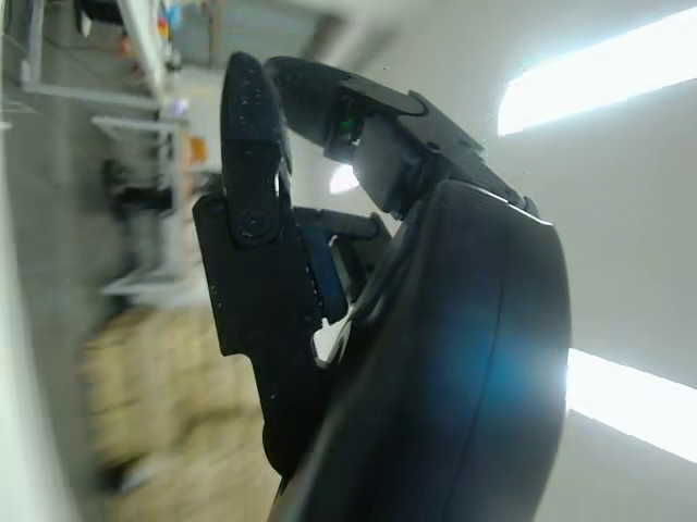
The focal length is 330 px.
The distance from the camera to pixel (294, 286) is 7.5 cm.
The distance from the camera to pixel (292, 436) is 6.9 cm.
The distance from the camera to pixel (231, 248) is 7.5 cm.
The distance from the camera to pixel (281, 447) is 6.8 cm.
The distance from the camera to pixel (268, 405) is 6.9 cm.
